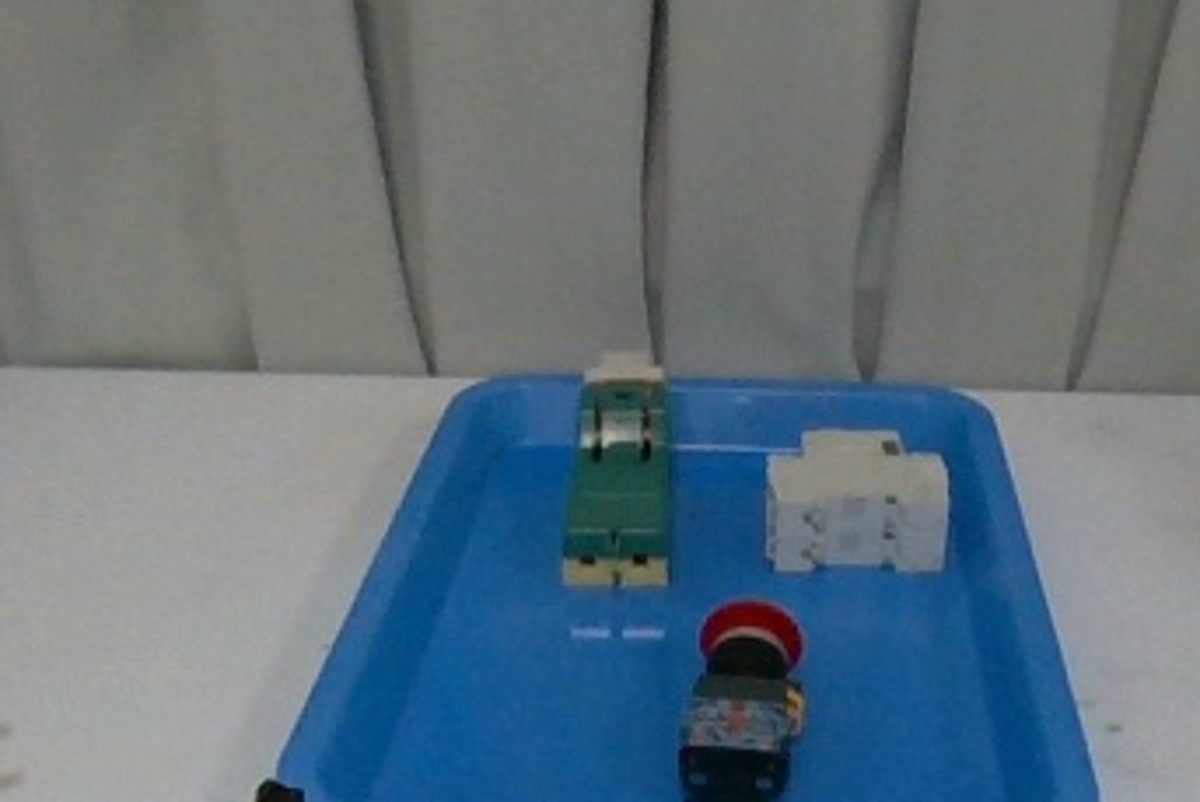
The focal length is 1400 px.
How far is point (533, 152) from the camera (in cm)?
67.8
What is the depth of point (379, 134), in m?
0.686
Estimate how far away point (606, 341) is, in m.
0.741
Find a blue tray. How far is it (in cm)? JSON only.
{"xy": [491, 716], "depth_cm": 52.7}
